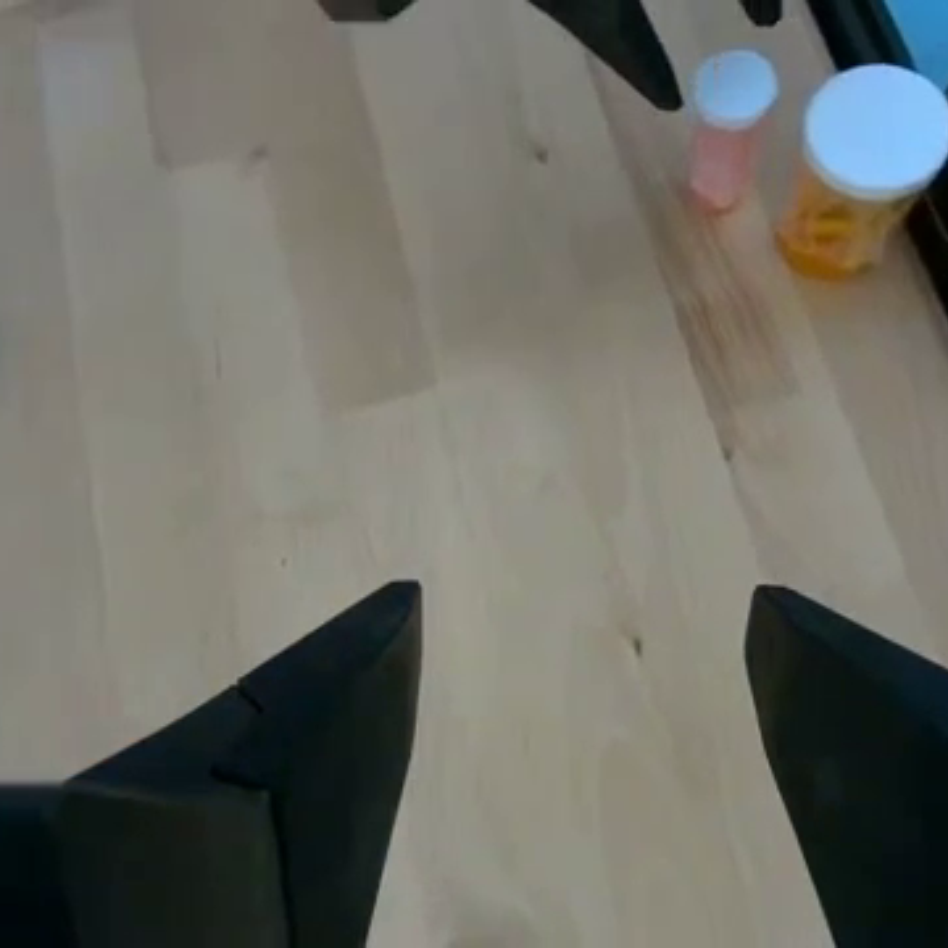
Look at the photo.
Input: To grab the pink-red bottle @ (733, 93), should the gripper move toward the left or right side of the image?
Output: right
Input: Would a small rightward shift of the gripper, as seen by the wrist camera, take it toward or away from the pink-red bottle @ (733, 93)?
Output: toward
